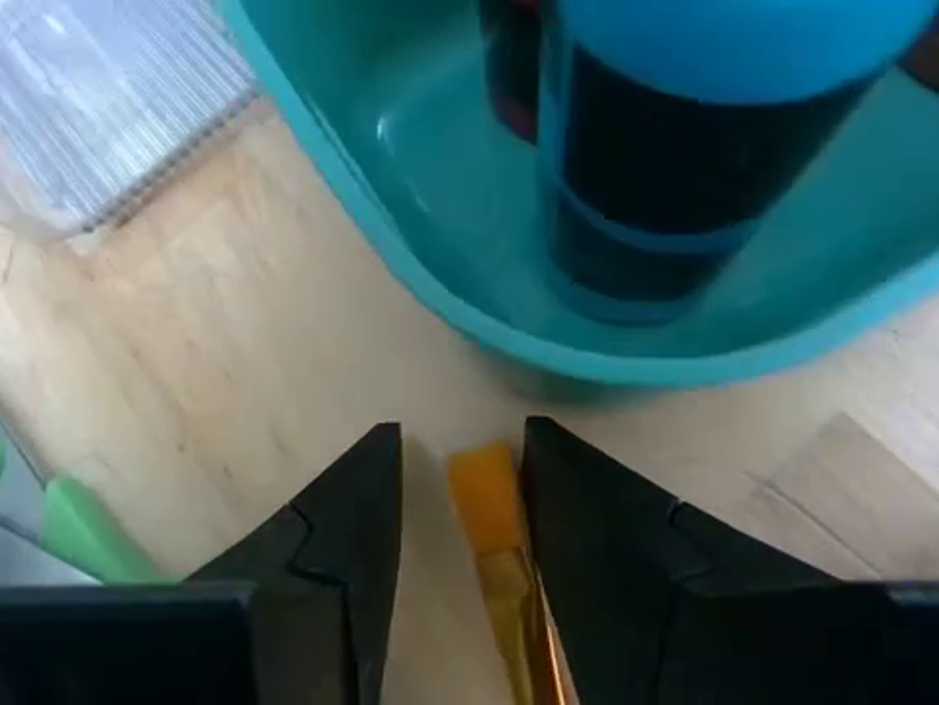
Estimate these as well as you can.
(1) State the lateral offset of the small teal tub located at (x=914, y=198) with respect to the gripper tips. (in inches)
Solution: 2.6 inches right.
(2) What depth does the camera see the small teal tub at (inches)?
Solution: 3.8 inches.
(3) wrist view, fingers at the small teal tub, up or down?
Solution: Up.
